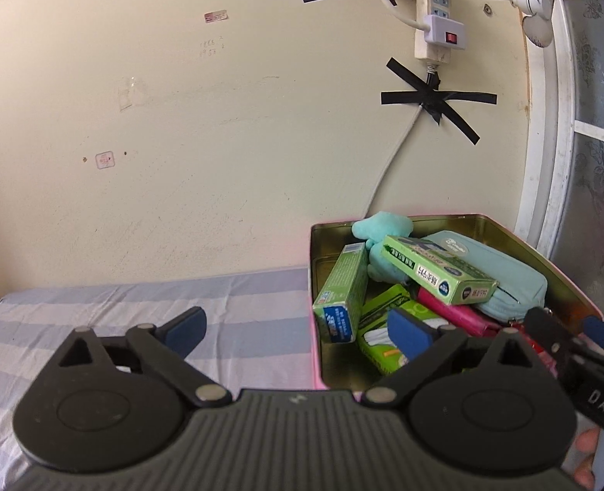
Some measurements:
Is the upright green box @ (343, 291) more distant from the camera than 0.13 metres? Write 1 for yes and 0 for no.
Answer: 1
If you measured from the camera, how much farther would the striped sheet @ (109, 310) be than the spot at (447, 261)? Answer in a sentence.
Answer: That's about 0.090 metres.
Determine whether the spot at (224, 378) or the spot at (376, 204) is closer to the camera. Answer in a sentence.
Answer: The spot at (224, 378) is in front.
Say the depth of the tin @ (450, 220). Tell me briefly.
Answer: Around 0.431 metres.
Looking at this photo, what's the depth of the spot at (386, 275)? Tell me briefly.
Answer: About 0.369 metres from the camera.
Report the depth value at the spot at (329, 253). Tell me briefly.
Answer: Around 0.452 metres.
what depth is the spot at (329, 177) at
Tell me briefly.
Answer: 0.411 metres, roughly.
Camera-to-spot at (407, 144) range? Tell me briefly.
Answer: 0.402 metres, roughly.
